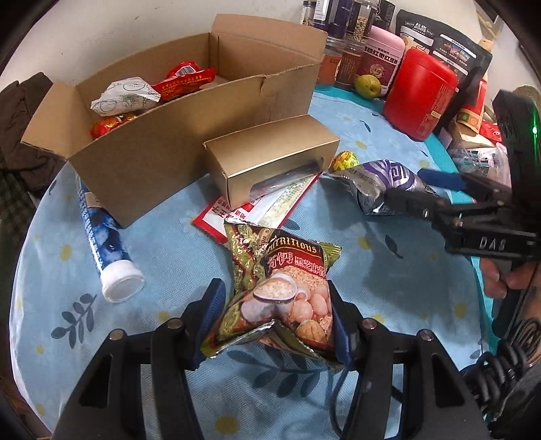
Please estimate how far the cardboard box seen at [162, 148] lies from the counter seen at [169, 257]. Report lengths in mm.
~77 millimetres
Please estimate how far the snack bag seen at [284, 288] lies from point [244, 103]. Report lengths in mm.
~133 millimetres
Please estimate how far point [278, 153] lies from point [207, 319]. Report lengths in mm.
~110 millimetres
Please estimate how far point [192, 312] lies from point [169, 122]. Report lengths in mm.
~110 millimetres
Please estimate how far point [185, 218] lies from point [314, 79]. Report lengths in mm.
~186 millimetres
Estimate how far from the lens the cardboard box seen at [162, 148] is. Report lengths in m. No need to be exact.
Maybe 0.12 metres.
